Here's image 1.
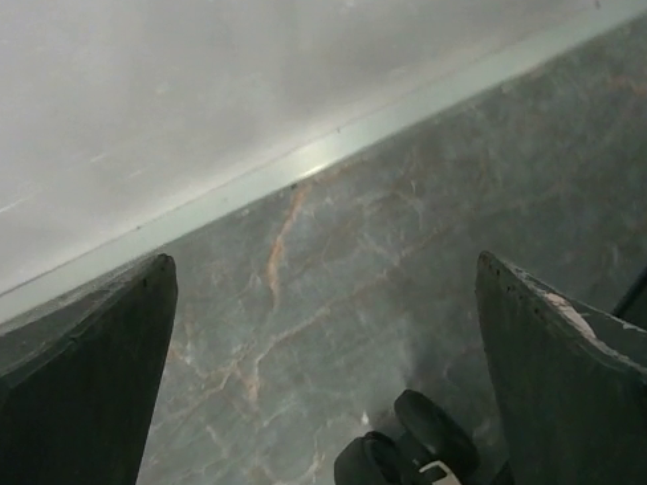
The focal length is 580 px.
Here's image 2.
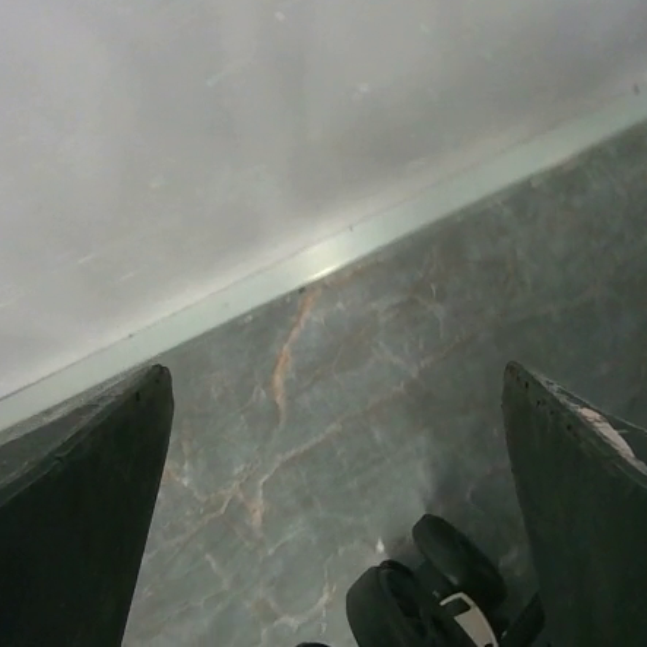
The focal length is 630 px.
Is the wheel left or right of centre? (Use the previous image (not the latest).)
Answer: right
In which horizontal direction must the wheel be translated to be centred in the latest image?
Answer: left
